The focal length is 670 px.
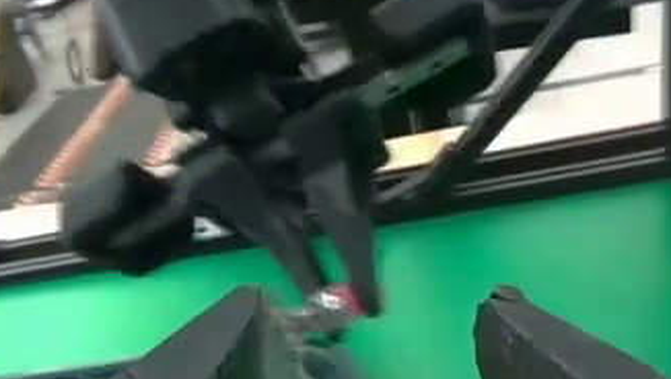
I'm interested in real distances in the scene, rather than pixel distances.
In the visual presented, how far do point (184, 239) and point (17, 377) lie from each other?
0.911ft

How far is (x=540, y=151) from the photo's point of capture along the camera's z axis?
61.6 centimetres

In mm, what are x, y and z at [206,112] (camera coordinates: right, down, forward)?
(-49, -29, 250)

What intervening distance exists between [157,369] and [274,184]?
0.174m

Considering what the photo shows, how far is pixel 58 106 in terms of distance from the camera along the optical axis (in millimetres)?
3791

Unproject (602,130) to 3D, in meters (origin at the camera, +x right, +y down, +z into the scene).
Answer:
(0.244, -0.054, 0.621)

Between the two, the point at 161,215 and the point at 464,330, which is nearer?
the point at 161,215

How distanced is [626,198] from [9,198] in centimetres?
278.7

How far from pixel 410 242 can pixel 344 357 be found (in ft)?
0.480

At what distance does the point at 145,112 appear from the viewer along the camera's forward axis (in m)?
3.334

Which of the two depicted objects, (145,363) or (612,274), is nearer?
(145,363)

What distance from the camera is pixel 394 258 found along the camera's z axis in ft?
1.801

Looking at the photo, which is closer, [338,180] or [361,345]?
[338,180]

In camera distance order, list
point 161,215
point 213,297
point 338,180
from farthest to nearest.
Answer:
point 213,297 → point 161,215 → point 338,180

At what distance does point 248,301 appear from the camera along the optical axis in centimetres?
9.7

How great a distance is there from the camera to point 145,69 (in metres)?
0.230

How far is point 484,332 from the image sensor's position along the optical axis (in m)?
0.101

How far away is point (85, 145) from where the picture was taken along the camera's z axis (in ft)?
10.216

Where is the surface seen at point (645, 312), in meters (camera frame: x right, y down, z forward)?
(0.200, 0.079, 0.437)

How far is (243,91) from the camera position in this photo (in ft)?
0.814

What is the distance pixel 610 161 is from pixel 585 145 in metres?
0.033

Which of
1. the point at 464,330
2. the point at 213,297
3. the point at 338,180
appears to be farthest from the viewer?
the point at 213,297

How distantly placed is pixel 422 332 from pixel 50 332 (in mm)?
322
